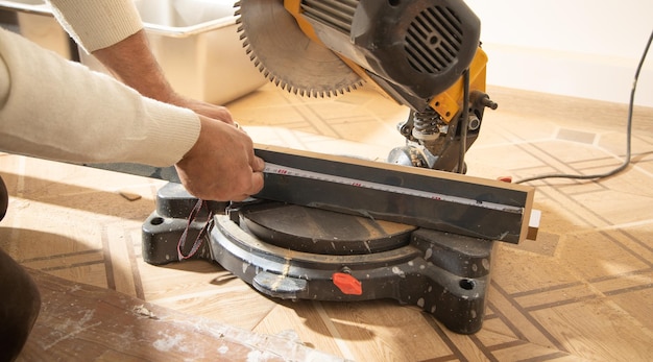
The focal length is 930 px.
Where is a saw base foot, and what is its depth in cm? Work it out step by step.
Pixel: (340, 278)
Edges: (143, 234), (487, 287)
Span in pixels = √((487 − 143)² + (287 − 234)²) = 348 px
Actual span ≈ 42.8 cm
Depth = focal length × actual span ÷ span in pixels = 930 × 42.8 ÷ 348 = 114.4 cm
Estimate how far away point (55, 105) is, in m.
0.906
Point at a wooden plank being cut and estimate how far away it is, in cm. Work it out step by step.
Pixel: (398, 193)
Edges: (267, 170), (528, 216)
Span in pixels = √((528 − 267)² + (216 − 170)²) = 265 px
Actual span ≈ 33.3 cm
Depth = focal length × actual span ÷ span in pixels = 930 × 33.3 ÷ 265 = 116.9 cm
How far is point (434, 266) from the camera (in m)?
1.153
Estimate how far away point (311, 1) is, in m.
1.136
